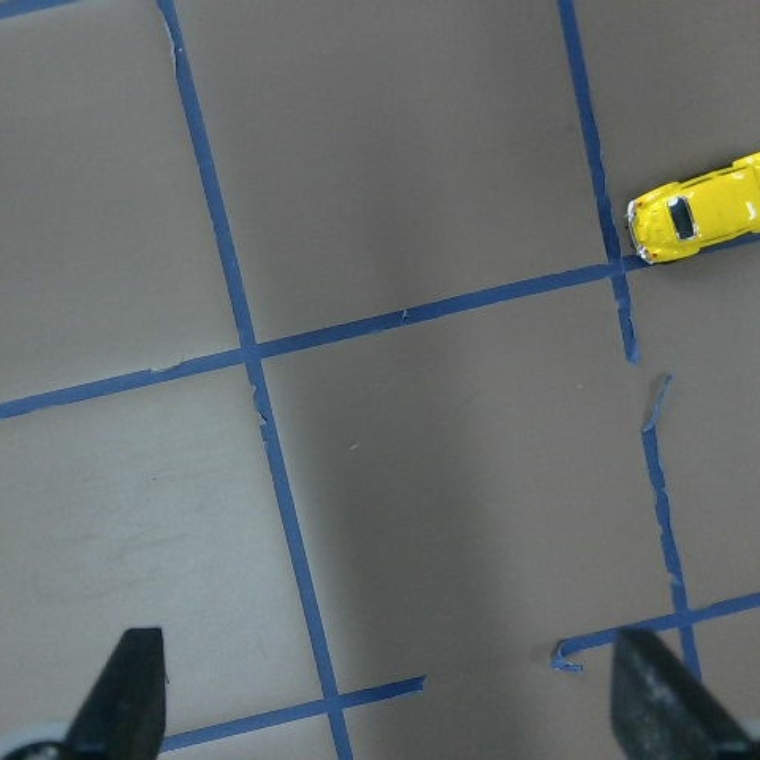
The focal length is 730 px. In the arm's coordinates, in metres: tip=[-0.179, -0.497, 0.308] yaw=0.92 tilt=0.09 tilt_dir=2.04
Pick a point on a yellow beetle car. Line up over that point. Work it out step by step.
Yellow beetle car: pixel (752, 197)
Where the gripper would land: (330, 456)
Error right in the image ≈ 0.255 m
Error up in the image ≈ 0.154 m
Image right, in the arm's axes = (cos(yaw), sin(yaw)) = (cos(0.92), sin(0.92)) = (0.606, 0.796)
Image up, in the arm's axes = (-sin(yaw), cos(yaw)) = (-0.796, 0.606)
Move = error right * image right + error up * image up = 0.255 * (0.606, 0.796) + 0.154 * (-0.796, 0.606) = (0.032, 0.296) m
New position = tip + move = (-0.179, -0.497) + (0.032, 0.296) = (-0.147, -0.201) m
Length of the move = sqrt(0.032^2 + 0.296^2) = 0.298 m
Lined up before the move (within 0.02 m)? 0.298 >= 0.02, so no
